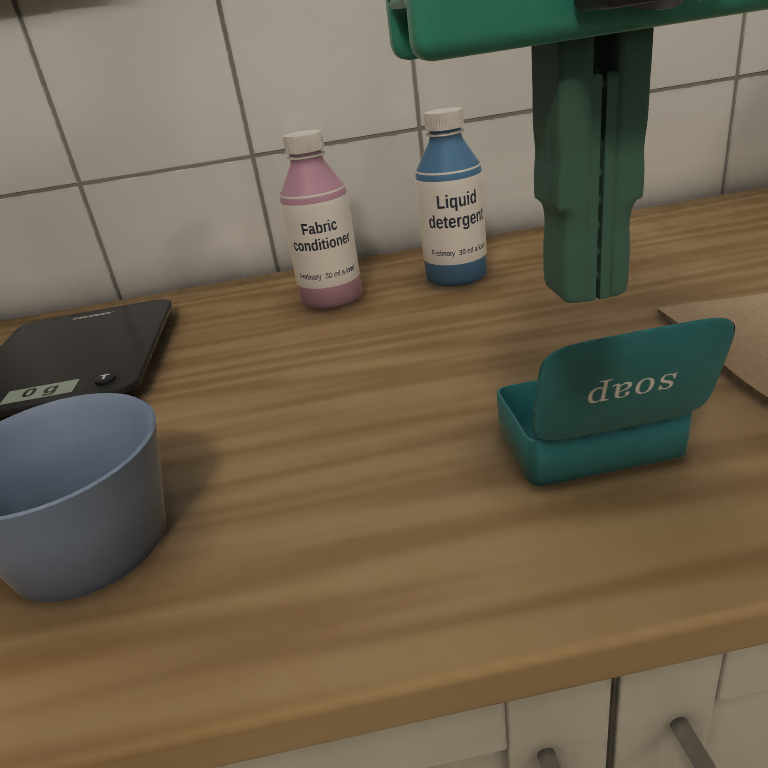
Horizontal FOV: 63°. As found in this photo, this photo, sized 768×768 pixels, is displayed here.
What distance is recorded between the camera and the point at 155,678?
0.955ft

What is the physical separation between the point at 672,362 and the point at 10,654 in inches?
14.31

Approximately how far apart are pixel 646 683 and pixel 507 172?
62.9cm

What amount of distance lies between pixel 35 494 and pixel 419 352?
0.308 metres

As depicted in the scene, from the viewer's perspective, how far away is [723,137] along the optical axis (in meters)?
0.809

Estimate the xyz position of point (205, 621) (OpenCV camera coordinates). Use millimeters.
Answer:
(-90, 119, 317)

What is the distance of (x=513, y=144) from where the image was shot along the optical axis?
775 millimetres

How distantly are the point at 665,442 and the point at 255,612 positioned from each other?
24.7 centimetres

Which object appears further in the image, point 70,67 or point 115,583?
point 70,67

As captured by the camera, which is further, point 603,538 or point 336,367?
point 336,367

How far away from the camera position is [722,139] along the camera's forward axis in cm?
81.0

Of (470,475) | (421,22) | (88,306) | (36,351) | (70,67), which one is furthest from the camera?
(88,306)

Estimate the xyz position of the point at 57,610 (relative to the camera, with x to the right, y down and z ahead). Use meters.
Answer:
(-0.174, 0.121, 0.337)

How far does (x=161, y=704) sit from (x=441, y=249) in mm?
494

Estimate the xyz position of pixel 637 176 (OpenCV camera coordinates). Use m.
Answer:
(0.078, -0.064, 0.195)

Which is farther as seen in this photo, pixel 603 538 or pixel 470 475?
pixel 470 475

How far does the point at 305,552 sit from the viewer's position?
1.149 feet

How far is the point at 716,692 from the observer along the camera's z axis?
33.3 centimetres

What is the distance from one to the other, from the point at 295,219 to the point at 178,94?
22.6cm

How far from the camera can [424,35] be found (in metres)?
0.158

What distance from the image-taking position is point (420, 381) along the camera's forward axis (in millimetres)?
503

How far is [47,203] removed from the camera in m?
0.729

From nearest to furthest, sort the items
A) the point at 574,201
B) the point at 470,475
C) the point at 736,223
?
the point at 574,201 < the point at 470,475 < the point at 736,223
